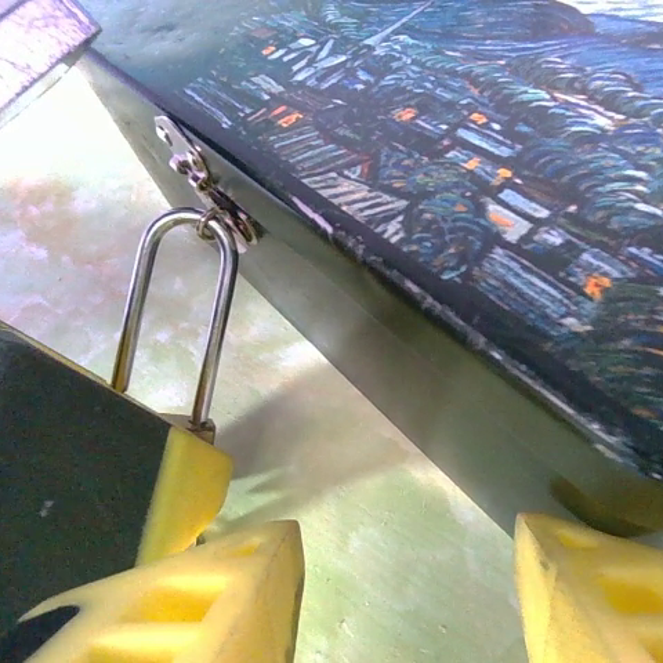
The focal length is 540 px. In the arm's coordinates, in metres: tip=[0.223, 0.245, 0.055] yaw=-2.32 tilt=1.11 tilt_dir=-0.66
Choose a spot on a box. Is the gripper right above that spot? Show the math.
Box: at (533, 180)
Going straight down, the gripper lands at: (443, 599)
Error right in the picture: about 0.028 m
Error up in the picture: about 0.039 m
Picture right, in the arm's axes = (cos(yaw), sin(yaw)) = (cos(-2.32), sin(-2.32)) = (-0.681, -0.732)
Picture up, in the arm's axes = (-sin(yaw), cos(yaw)) = (0.732, -0.681)
Move = error right * picture right + error up * picture up = 0.028 * (-0.681, -0.732) + 0.039 * (0.732, -0.681) = (0.009, -0.047) m
Target = tip + move = (0.223, 0.245) + (0.009, -0.047) = (0.232, 0.198) m
Distance to move = sqrt(0.009^2 + (-0.047)^2) = 0.048 m
Lined up (within 0.02 m)? 0.048 >= 0.02, so no
